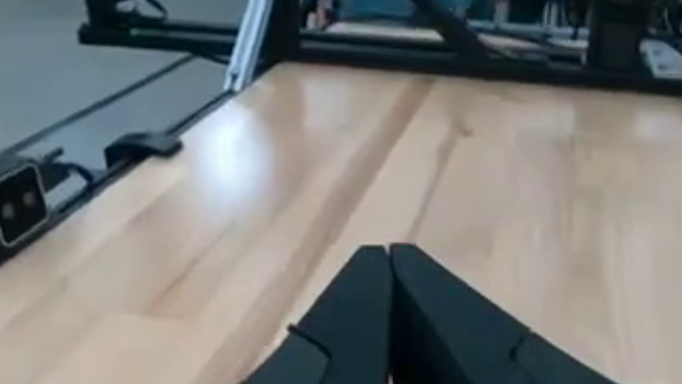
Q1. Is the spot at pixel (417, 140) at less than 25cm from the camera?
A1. no

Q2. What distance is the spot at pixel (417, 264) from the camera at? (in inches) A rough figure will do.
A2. 4in

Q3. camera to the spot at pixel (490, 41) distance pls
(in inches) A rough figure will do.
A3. 29in

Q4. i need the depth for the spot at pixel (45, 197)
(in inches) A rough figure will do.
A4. 17in

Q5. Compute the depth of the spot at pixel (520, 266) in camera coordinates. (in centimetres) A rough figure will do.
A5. 41cm

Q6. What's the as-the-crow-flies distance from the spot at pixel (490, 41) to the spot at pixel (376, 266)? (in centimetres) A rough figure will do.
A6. 69cm

